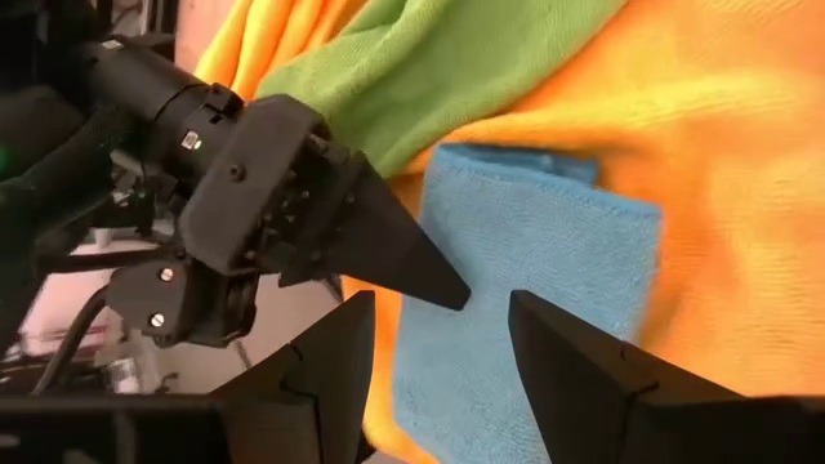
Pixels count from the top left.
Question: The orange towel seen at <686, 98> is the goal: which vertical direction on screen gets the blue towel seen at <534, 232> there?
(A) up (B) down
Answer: (A) up

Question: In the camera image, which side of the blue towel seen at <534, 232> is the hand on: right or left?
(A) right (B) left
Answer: (B) left

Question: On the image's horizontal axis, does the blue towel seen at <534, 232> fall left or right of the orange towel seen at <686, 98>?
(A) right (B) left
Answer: (B) left

